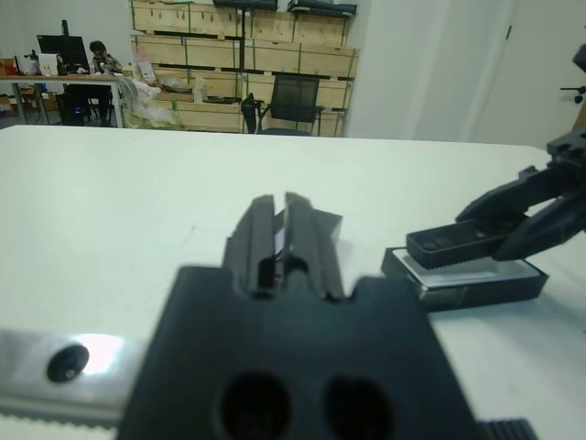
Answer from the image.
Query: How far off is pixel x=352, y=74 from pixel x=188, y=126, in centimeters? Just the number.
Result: 160.3
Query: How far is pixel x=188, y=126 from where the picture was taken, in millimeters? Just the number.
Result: 2598
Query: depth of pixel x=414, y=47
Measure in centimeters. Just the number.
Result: 216.0
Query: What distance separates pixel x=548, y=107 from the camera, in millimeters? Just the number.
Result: 1645
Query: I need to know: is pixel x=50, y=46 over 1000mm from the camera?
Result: yes
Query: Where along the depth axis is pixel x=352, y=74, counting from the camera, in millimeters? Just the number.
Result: 2465
